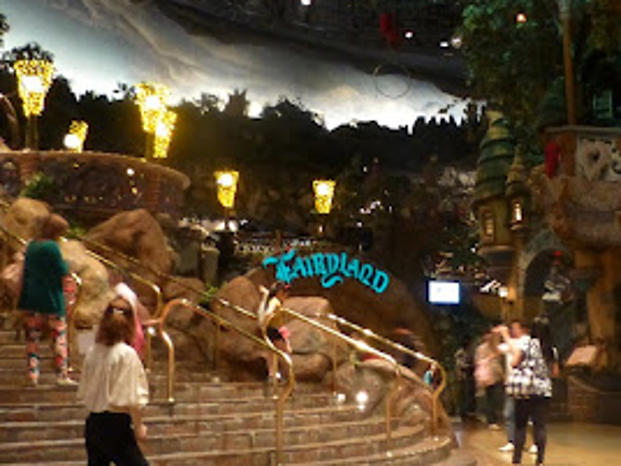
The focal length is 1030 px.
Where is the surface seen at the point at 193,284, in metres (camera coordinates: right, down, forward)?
(-1.69, 0.72, 15.36)

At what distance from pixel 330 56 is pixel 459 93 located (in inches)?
236

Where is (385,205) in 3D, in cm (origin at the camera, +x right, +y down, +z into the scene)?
(242, -90, 3273)

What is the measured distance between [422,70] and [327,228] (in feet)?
46.9

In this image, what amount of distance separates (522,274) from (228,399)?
1160 cm

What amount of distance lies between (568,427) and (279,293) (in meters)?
6.94

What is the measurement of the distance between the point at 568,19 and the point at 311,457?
7.80 metres

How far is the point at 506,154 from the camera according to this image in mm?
22215

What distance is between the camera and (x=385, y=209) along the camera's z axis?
32592 millimetres

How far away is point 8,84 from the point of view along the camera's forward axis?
31142 mm

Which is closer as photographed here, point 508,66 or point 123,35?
point 508,66

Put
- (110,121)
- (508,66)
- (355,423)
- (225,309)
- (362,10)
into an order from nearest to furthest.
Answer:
1. (355,423)
2. (225,309)
3. (508,66)
4. (110,121)
5. (362,10)

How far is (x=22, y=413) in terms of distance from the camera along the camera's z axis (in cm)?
935

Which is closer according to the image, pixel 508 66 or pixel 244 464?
pixel 244 464

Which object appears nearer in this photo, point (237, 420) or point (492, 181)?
point (237, 420)

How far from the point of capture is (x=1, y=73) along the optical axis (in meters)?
30.7

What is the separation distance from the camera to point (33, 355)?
10.8m

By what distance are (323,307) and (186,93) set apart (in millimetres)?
24658

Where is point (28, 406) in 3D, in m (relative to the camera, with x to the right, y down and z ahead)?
(-2.44, 1.49, 9.46)

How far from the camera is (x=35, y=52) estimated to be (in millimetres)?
31613

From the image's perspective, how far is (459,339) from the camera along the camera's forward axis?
27.6 m

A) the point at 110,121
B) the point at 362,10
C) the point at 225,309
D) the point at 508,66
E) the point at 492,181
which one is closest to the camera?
the point at 225,309

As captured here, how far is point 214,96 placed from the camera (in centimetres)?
4033
